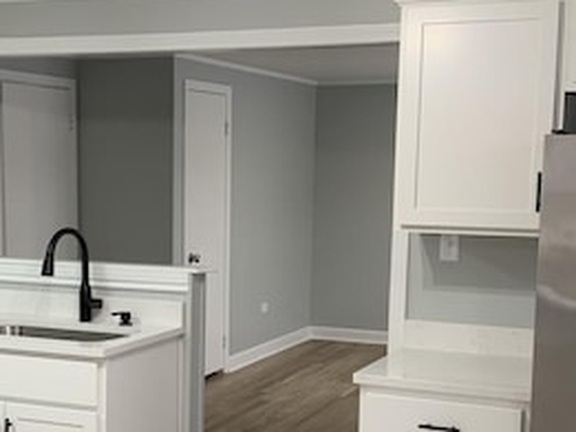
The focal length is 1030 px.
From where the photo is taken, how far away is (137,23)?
14.0 feet

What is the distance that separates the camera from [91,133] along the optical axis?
22.9 feet

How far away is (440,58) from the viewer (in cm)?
340

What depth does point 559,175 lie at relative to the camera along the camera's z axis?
9.49 feet

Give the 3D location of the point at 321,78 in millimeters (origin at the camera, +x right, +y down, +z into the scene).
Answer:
(265, -1120, 8622)

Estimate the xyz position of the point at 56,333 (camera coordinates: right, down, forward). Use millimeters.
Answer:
(-969, 493, 4254)

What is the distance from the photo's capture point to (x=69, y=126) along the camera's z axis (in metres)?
6.90

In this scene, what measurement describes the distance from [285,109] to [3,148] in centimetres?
288

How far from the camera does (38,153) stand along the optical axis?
6.52 m

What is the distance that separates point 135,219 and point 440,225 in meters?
3.78

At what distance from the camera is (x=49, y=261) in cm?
420

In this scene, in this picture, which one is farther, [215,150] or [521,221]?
[215,150]

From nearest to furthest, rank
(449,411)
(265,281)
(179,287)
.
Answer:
(449,411) < (179,287) < (265,281)

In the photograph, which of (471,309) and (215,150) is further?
(215,150)

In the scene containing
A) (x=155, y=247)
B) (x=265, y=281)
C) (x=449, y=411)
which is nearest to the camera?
(x=449, y=411)

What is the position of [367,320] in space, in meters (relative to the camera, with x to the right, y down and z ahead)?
(0.68, 0.91, 8.89)

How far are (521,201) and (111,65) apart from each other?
13.7 ft

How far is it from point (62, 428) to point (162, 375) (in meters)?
0.49

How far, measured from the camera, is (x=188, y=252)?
22.9 feet

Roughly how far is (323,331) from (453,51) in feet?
19.2

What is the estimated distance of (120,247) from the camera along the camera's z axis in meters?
6.89

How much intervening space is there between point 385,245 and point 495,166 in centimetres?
540

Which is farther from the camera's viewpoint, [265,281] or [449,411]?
[265,281]
